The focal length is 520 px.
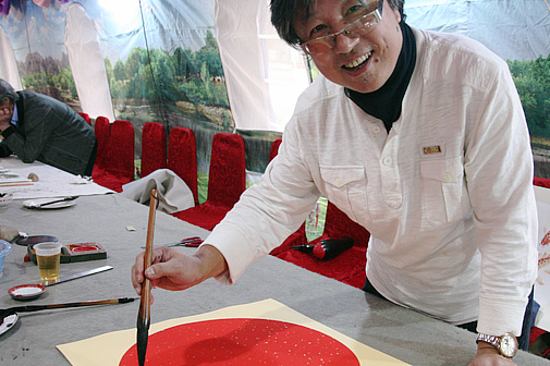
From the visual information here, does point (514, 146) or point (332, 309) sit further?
point (332, 309)

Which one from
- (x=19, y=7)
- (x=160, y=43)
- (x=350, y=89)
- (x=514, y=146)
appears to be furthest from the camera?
(x=19, y=7)

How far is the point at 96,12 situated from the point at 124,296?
5.85 meters

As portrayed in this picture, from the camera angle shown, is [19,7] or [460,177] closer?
[460,177]

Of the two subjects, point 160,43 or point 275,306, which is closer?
point 275,306

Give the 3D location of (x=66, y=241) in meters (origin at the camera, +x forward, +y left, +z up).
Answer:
(1.86, 0.72, -0.20)

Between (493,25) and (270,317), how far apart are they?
1.89 metres

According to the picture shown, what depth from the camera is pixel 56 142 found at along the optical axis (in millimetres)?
4192

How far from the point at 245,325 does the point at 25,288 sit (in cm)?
59

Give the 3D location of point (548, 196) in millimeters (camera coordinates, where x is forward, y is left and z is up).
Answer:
(2207, -1210, -60)

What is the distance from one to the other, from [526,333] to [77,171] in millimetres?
3758

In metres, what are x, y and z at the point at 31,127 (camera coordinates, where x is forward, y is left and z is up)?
(4.13, 1.86, 0.42)

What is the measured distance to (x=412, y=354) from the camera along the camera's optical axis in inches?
39.4

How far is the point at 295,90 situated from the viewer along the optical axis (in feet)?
13.0

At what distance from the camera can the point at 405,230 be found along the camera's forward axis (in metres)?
1.16

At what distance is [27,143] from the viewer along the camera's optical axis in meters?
4.06

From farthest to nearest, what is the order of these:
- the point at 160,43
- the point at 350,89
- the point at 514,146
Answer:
the point at 160,43 > the point at 350,89 > the point at 514,146

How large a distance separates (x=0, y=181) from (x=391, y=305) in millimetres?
2609

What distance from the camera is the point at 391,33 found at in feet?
3.42

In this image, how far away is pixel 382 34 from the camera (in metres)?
1.02

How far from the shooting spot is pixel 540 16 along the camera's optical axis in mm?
2190

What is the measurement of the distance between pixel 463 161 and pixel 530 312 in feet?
1.52

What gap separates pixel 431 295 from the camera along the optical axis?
123 cm
